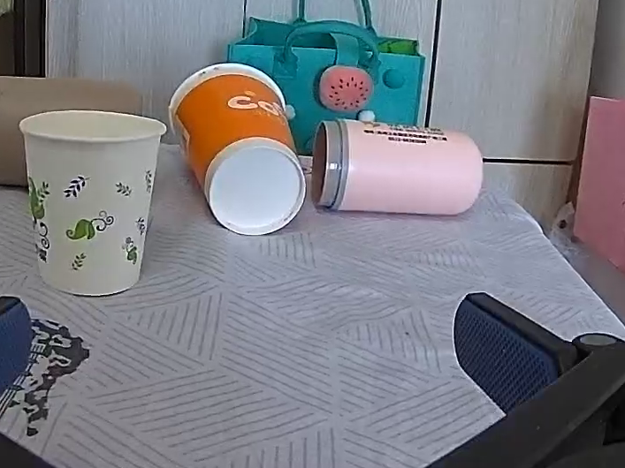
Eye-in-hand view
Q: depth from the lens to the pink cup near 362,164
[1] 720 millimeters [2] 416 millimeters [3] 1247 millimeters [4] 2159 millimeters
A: 2
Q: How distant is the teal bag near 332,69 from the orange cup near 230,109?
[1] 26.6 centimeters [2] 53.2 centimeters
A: 2
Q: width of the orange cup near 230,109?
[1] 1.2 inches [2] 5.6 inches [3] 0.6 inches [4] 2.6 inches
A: 4
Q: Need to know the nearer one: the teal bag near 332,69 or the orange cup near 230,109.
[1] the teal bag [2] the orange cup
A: 2
